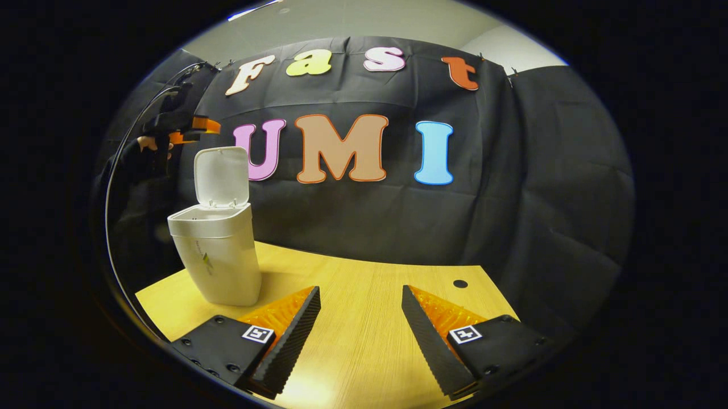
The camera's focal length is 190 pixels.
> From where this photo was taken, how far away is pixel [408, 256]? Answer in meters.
0.726 m.
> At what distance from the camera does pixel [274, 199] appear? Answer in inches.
29.1 in.
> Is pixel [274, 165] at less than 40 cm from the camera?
No.
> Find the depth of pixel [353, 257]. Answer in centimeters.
76.0 cm.
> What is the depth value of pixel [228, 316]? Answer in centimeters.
31.0 cm.
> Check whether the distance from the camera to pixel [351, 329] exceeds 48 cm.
No.
